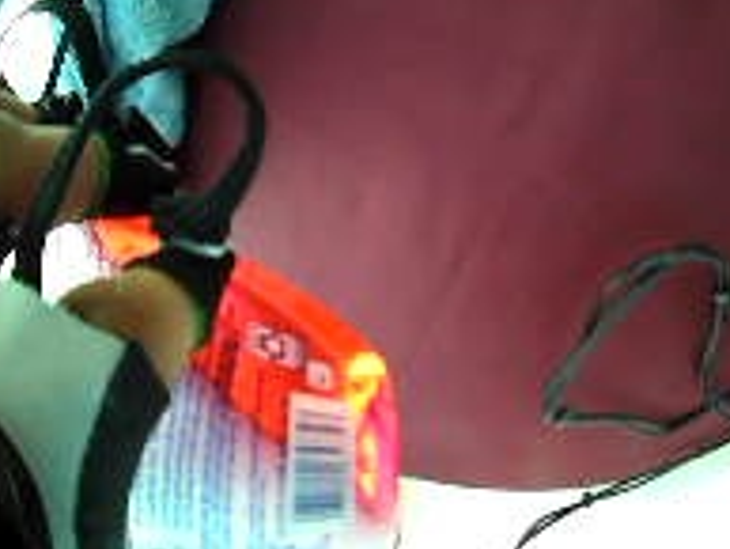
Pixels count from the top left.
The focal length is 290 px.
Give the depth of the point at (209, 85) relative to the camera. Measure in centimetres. 12.9 centimetres
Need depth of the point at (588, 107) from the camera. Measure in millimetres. 66 millimetres
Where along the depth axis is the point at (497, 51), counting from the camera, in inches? 2.8 inches
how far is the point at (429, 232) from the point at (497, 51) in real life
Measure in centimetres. 7.7 centimetres
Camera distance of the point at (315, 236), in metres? 0.155 metres
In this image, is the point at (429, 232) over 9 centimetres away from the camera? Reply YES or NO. YES
